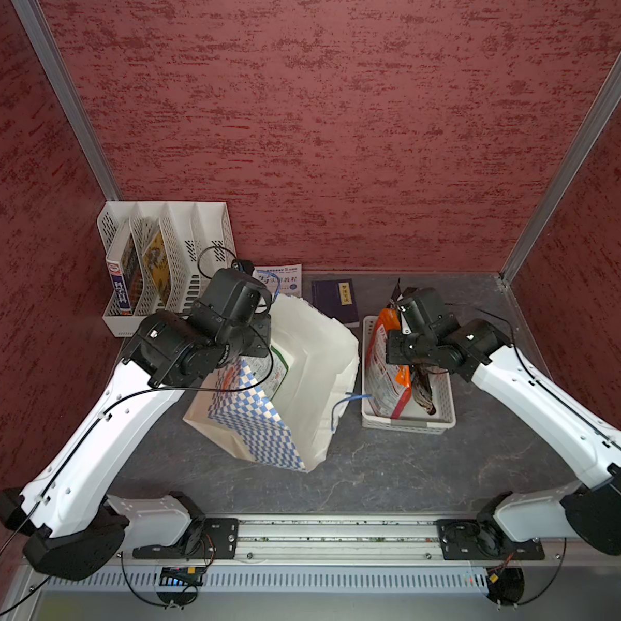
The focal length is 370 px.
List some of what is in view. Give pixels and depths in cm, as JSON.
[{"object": "yellow magazine in rack", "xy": [155, 255], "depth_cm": 100.0}, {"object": "blue white book in rack", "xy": [121, 292], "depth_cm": 98.9}]
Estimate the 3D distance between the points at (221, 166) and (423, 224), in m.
0.60
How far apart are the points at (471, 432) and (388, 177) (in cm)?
67.8
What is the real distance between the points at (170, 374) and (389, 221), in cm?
88.3
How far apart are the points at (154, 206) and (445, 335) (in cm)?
84.8
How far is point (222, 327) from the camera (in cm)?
44.6
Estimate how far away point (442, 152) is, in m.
0.94
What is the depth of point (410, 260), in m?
1.23
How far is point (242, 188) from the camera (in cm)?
102.8
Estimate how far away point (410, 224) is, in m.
1.12
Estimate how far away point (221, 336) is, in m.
0.45
